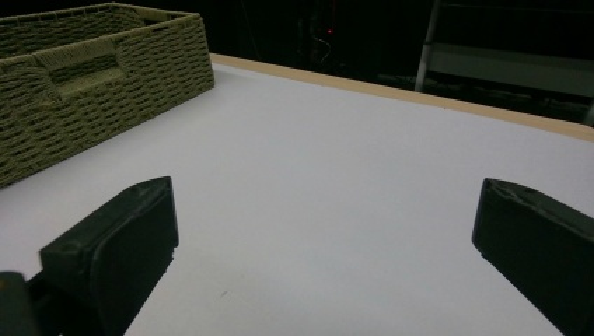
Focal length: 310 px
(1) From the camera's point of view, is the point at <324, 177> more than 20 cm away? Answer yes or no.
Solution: yes
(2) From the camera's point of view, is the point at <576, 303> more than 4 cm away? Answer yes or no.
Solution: yes
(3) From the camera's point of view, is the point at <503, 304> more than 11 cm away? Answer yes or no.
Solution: yes
